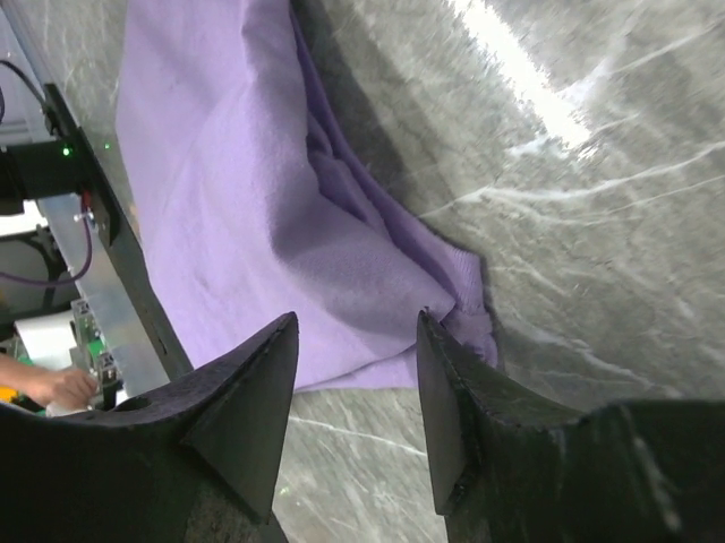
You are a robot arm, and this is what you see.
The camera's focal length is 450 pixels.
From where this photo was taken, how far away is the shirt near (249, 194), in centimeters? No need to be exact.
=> 14 cm
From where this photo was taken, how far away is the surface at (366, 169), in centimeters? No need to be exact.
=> 17 cm
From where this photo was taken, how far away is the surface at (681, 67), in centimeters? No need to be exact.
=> 9 cm
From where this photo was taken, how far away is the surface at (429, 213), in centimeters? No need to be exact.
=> 16 cm
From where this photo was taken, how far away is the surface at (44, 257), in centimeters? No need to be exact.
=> 202 cm
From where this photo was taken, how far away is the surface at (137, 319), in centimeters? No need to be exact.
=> 56 cm
